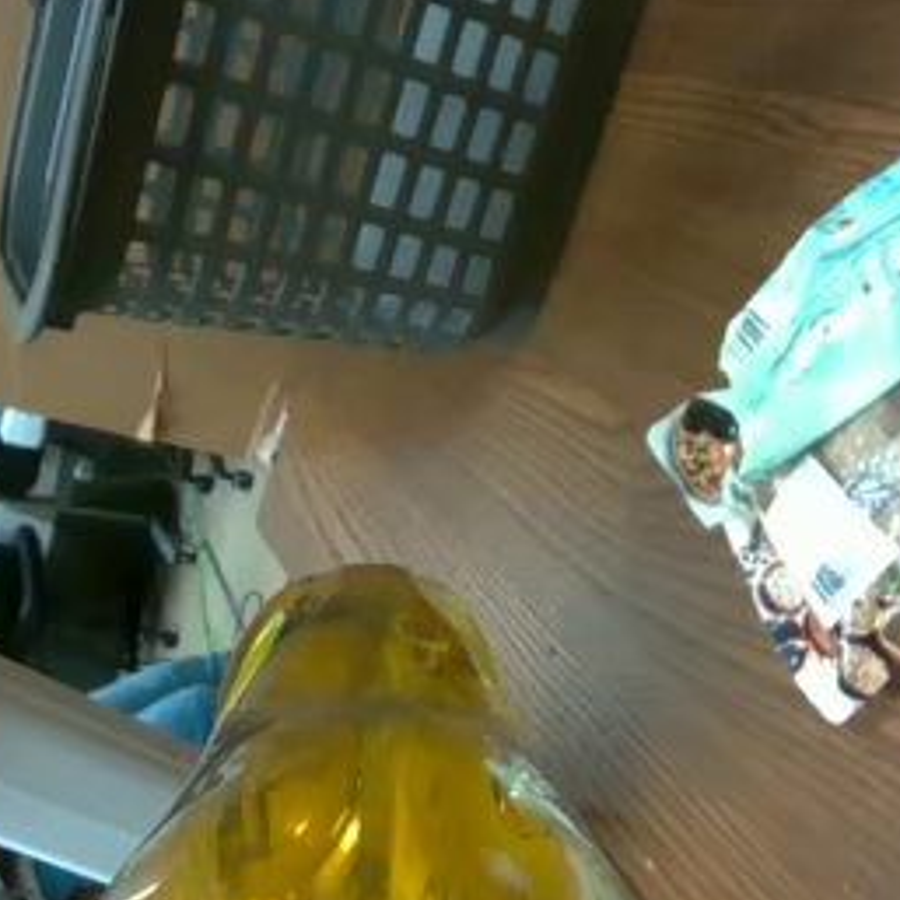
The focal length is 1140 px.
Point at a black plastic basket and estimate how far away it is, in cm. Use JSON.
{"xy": [313, 103], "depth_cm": 54.0}
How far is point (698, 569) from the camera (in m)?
0.51
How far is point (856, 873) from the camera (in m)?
0.41
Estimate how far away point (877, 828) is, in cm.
40.4
